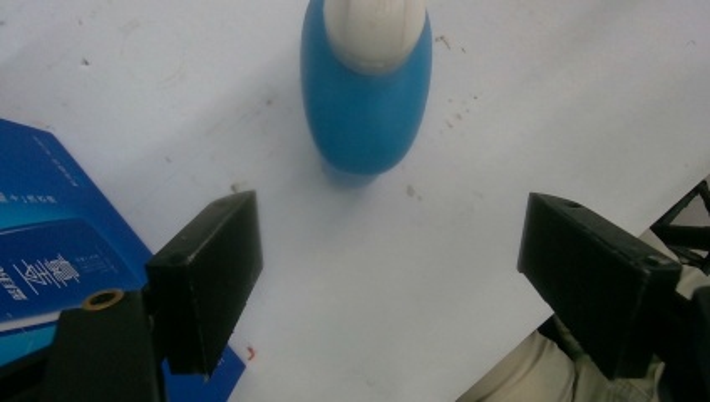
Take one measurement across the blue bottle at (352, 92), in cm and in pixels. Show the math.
Real span: about 4.9 cm
Edge pixels: (303, 92), (427, 92)
Apparent span = 427 - 303 = 124 px
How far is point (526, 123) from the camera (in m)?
0.308
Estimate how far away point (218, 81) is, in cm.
29.3
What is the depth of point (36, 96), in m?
0.285
